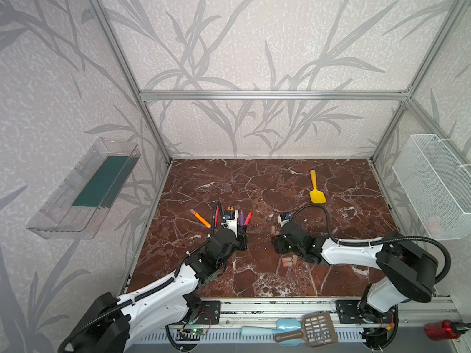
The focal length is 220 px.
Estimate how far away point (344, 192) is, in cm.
109.4
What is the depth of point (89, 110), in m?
0.72
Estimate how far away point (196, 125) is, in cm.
111.4
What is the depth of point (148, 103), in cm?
100.9
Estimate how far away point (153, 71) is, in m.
0.90
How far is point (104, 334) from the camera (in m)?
0.41
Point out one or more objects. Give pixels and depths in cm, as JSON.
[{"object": "orange highlighter lone", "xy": [206, 224], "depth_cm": 96.7}, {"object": "aluminium front rail", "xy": [253, 308], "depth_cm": 76.5}, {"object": "yellow plastic scoop", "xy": [316, 196], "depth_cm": 106.1}, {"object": "translucent pen cap lower two", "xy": [287, 261], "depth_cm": 87.0}, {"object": "brown slotted litter scoop", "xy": [320, 324], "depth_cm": 73.4}]
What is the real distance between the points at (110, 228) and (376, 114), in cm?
127.9
